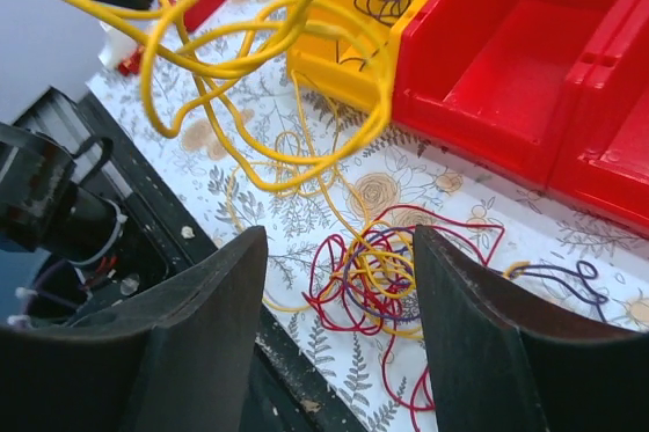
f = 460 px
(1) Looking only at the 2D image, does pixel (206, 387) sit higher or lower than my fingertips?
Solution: lower
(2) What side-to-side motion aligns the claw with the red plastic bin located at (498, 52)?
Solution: right by 125 millimetres
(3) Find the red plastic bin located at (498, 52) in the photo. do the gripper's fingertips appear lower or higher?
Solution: lower
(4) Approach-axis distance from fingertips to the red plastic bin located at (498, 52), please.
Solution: 230 millimetres
